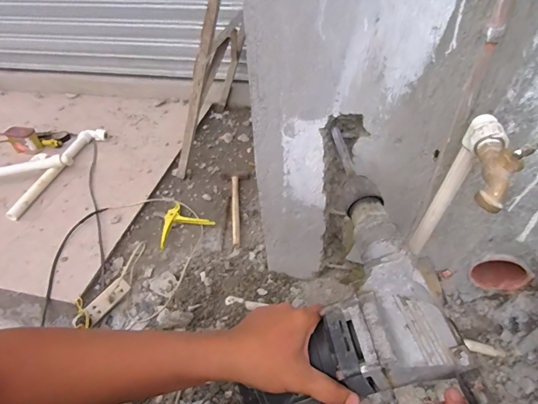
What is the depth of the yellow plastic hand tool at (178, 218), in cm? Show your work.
Opposite edges: (160, 247), (214, 221)
True size across the view ≈ 18.1 cm
Size in pixels = √((214 - 160)² + (247 - 221)²) = 60 px
Focal length ≈ 360 px
Depth = focal length · true size / size in pixels = 360 · 18.1 / 60 = 108.6 cm
